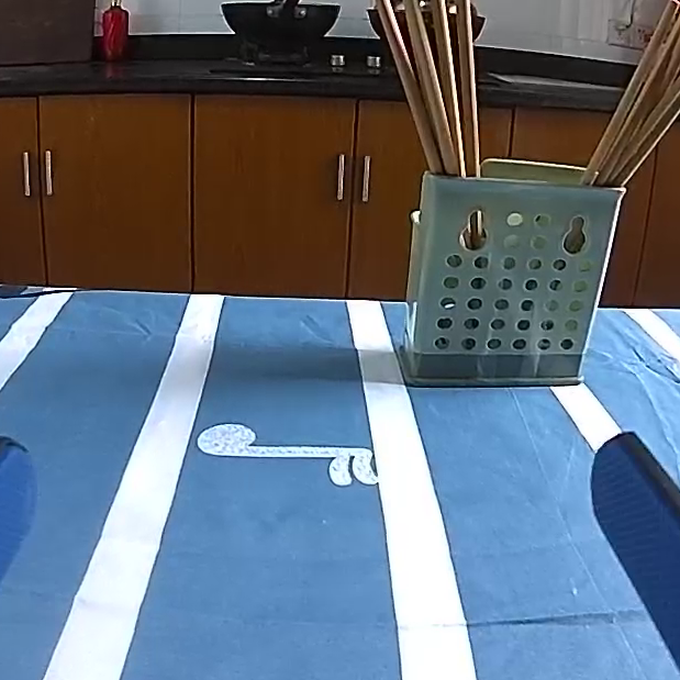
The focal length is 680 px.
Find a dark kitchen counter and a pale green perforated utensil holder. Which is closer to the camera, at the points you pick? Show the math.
Dark kitchen counter: at (144, 69), depth ≈ 160.0 cm
Pale green perforated utensil holder: at (501, 287), depth ≈ 41.2 cm
Compare the depths: 41.2 < 160.0
Closer to the camera: pale green perforated utensil holder
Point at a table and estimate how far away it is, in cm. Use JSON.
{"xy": [274, 616], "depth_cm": 23.7}
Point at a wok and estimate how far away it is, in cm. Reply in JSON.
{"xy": [280, 15], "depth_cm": 153.6}
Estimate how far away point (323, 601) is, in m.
0.246
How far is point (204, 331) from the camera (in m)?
0.492
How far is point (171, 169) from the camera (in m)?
1.506
